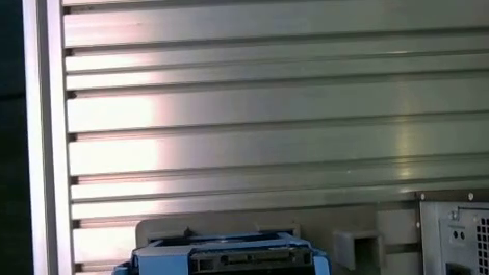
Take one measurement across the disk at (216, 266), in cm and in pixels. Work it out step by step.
Actual size ≈ 11.1 cm
Endpoints: (113, 273), (329, 260)
Size in pixels = √((329 − 113)² + (273 − 260)²) = 216 px
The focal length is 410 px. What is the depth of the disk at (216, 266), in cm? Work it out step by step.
Depth = focal length × actual size ÷ size in pixels = 410 × 11.1 ÷ 216 = 21.1 cm
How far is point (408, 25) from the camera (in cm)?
38.3
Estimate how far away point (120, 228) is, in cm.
37.5
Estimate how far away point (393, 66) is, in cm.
38.2
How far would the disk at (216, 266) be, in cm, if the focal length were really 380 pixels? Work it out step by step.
Depth = focal length × actual size ÷ size in pixels = 380 × 11.1 ÷ 216 = 19.5 cm
